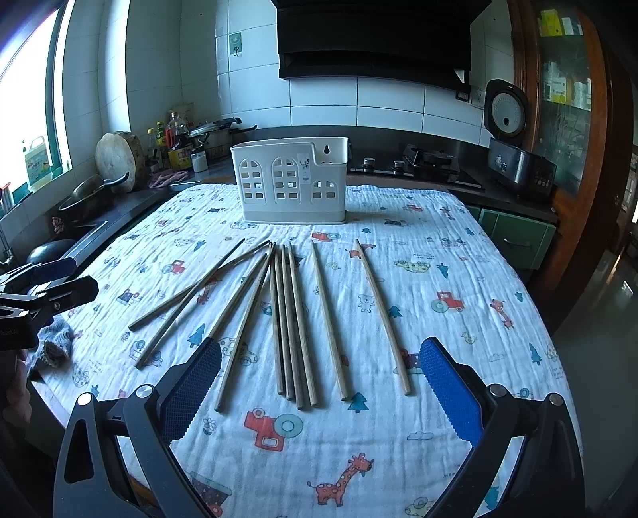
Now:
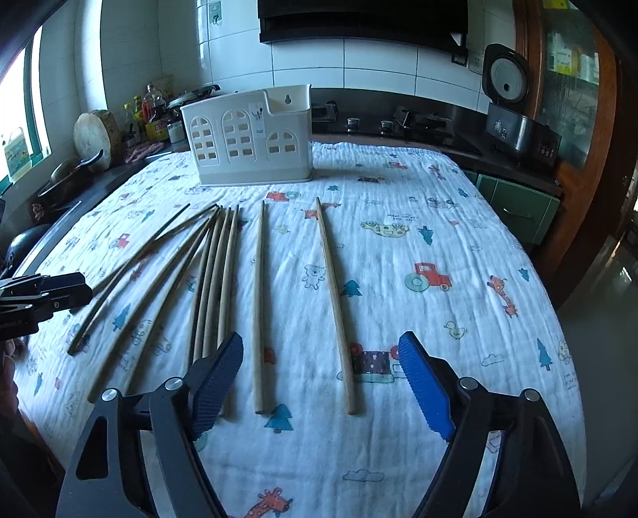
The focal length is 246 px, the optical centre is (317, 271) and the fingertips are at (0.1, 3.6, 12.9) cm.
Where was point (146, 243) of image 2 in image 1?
[210, 271]
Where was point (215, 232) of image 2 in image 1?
[276, 266]
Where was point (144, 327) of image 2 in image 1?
[225, 343]
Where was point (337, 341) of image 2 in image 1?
[391, 348]
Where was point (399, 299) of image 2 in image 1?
[429, 318]
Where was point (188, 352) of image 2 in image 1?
[278, 362]
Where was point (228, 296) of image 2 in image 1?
[302, 318]
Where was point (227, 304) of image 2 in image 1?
[303, 324]
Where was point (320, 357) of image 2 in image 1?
[380, 359]
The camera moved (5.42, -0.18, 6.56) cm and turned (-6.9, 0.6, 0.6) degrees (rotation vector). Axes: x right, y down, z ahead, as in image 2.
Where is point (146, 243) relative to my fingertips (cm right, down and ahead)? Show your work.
In image 1: (210, 271)
Lens distortion: too large to triangulate
Depth by eye ≈ 23.8 cm
Right of the camera ≈ -20.2 cm
Down from the camera ≈ -3.3 cm
Offset = (right, down, depth) - fingertips = (-20.2, -3.3, 23.8) - (0.1, 3.6, 12.9) = (-20.3, -6.9, 10.9) cm
If I closed now, would that point be between the fingertips? no
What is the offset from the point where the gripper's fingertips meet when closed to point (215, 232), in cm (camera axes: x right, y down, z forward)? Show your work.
In image 1: (276, 266)
Lens distortion: too large to triangulate
Depth by eye ≈ 24.6 cm
Right of the camera ≈ -11.0 cm
Down from the camera ≈ -4.2 cm
Offset = (right, down, depth) - fingertips = (-11.0, -4.2, 24.6) - (0.1, 3.6, 12.9) = (-11.1, -7.8, 11.7) cm
If I closed now, would that point be between the fingertips? no
